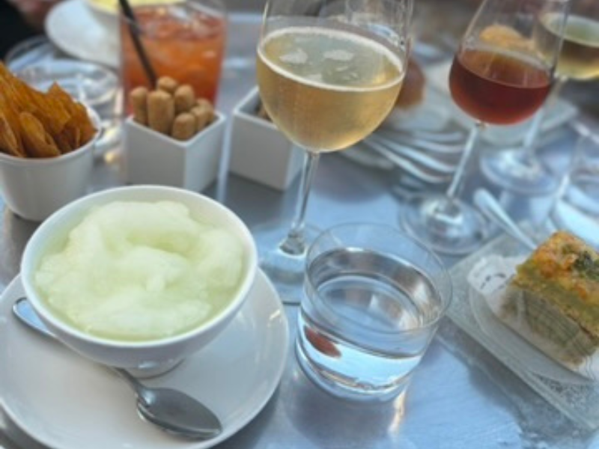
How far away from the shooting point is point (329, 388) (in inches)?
20.3

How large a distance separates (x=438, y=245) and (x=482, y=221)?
0.08 m

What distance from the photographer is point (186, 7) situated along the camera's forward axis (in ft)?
2.64

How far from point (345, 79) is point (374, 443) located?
271mm

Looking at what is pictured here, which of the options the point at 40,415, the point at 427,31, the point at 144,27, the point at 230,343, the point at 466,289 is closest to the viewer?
the point at 40,415

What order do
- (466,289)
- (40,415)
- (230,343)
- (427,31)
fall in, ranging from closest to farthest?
(40,415) < (230,343) < (466,289) < (427,31)

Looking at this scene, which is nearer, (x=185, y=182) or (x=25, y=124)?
(x=25, y=124)

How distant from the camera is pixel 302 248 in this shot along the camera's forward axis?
2.12ft

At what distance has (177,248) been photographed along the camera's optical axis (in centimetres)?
47

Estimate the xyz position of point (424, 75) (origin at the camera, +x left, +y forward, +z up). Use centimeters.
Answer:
(-16, 87, 19)

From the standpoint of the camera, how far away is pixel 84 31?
0.90m

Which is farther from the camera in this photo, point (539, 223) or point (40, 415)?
point (539, 223)

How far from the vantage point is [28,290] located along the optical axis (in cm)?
41

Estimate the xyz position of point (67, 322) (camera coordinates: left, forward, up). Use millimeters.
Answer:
(141, 406, -59)

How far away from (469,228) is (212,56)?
0.34 m

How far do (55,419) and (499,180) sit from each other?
0.57m

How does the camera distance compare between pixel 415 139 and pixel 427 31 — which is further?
pixel 427 31

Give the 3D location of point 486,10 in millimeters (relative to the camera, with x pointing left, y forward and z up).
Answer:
(-178, 639, 205)

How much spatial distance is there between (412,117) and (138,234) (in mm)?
441

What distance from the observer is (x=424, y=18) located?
1.22 m

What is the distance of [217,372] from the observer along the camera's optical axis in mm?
486

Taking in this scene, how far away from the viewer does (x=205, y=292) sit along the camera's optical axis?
440mm

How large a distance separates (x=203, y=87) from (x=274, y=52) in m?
0.26
